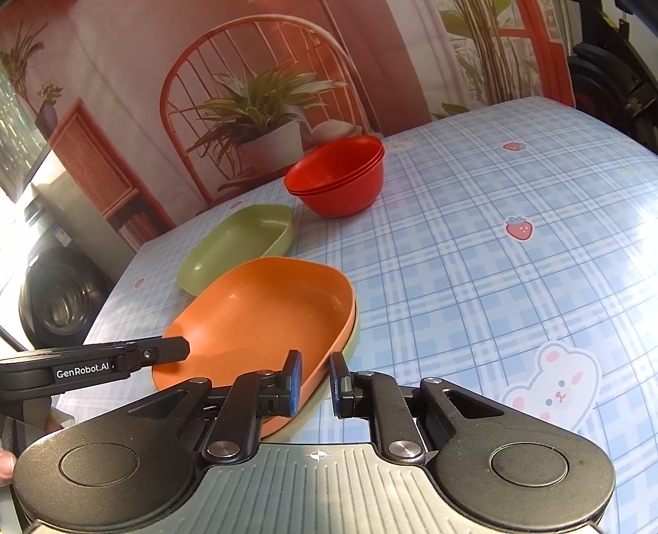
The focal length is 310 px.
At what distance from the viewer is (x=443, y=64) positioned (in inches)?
17.76

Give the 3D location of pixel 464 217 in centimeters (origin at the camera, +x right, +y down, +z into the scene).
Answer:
(13.8, -6.4, 25.6)

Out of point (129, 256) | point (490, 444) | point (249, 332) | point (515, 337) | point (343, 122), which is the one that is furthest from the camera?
point (129, 256)

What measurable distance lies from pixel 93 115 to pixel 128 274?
40.2cm

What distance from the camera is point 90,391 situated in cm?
34.7

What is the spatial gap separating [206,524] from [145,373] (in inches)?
13.27

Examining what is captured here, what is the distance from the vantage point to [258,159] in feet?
2.023

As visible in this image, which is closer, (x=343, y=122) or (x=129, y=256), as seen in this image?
(x=343, y=122)

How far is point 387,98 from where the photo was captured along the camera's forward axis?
0.524 meters

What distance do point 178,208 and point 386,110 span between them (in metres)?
0.540

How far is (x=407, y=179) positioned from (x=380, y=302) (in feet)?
0.601

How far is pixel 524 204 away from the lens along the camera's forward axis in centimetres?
23.1

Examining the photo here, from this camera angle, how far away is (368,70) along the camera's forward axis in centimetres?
48.1

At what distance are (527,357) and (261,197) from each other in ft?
1.499

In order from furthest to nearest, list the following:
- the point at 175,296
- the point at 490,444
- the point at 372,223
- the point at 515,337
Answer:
the point at 175,296, the point at 372,223, the point at 515,337, the point at 490,444

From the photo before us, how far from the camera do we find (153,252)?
0.588m

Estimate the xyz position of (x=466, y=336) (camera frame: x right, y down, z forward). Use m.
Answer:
(0.100, 0.033, 0.184)

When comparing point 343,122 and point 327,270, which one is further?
point 343,122

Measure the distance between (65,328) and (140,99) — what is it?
3.807ft

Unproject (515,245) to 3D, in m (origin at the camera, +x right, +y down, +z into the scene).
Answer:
(0.161, -0.033, 0.209)

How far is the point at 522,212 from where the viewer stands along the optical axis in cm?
22.7

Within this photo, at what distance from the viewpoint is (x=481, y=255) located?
220 millimetres
